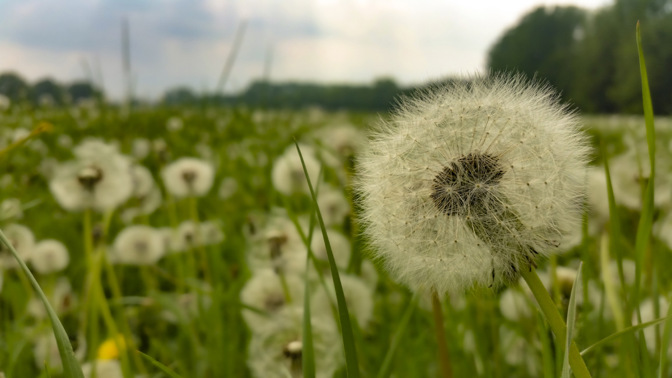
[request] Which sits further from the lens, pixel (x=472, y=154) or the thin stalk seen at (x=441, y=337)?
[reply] The thin stalk seen at (x=441, y=337).
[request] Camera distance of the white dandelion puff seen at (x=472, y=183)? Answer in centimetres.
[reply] About 12.8 centimetres.
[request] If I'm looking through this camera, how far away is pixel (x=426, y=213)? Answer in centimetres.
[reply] About 13.1 centimetres.
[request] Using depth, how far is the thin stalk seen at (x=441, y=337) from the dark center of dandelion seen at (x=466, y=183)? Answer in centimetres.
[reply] About 4.3 centimetres.
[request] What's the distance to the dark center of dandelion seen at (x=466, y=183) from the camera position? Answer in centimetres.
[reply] About 12.9 centimetres.
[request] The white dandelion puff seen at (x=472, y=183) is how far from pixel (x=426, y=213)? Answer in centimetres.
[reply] About 1.1 centimetres.
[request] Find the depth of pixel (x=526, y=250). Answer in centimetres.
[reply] About 11.6 centimetres.
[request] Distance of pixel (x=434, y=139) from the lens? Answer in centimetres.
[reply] About 13.9 centimetres.
